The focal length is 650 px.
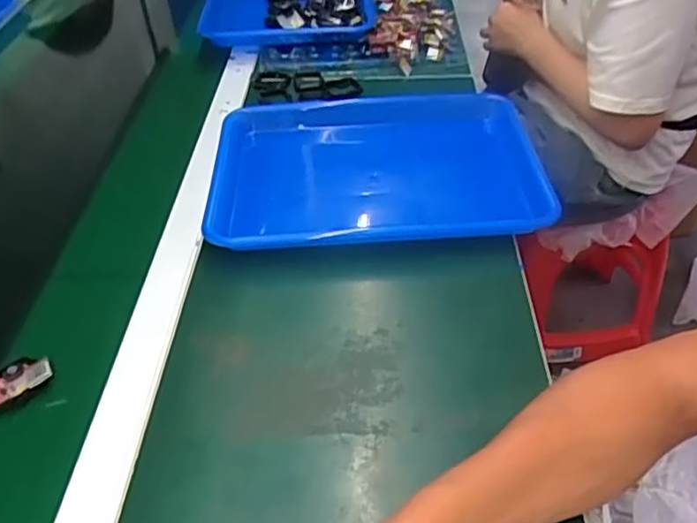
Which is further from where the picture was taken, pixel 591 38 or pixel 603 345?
pixel 603 345

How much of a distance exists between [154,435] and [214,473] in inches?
2.18

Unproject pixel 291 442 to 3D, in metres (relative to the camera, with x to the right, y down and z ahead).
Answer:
(-0.040, 0.128, 0.458)

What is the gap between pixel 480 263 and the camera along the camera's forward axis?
58.8 cm

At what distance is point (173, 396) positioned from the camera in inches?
19.15

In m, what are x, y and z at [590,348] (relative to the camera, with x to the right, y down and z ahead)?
(0.470, 0.169, 1.252)

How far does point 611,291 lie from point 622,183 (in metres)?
0.57

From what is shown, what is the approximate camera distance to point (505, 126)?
761mm

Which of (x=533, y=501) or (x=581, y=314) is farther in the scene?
(x=581, y=314)

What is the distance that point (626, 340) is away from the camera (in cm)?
125.2

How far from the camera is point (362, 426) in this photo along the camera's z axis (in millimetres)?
462

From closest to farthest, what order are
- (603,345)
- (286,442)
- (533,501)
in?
(533,501) < (286,442) < (603,345)

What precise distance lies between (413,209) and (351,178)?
0.246ft

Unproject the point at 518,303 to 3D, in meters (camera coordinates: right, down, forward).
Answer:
(0.143, 0.035, 0.546)

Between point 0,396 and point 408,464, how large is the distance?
309 millimetres

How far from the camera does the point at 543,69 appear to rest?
1.04 metres

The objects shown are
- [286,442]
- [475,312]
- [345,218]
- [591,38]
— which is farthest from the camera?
[591,38]

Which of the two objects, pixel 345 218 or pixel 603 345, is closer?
pixel 345 218

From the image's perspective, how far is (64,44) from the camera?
181.4 cm

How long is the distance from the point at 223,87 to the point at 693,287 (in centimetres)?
115.2

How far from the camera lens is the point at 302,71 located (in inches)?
33.94

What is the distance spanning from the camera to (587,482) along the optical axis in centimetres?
38.6

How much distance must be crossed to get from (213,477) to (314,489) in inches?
2.71
